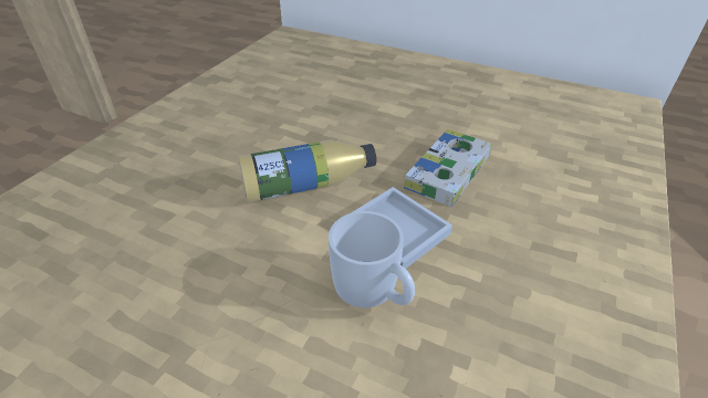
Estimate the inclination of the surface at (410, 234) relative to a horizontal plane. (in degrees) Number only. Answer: 0
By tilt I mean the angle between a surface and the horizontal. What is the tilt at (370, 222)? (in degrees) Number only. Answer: 90
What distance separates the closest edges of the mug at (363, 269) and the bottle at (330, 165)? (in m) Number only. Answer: 0.11
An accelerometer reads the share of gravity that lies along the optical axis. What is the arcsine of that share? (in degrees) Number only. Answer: 41
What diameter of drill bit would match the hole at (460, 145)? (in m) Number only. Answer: 0.03
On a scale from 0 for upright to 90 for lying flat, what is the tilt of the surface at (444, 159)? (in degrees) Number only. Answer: 90
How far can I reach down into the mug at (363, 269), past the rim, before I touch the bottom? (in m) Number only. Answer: 0.07
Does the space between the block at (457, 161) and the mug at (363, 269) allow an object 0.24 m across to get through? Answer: No.
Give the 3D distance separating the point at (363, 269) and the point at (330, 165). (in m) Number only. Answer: 0.18
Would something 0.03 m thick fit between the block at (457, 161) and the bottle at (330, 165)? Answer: Yes.
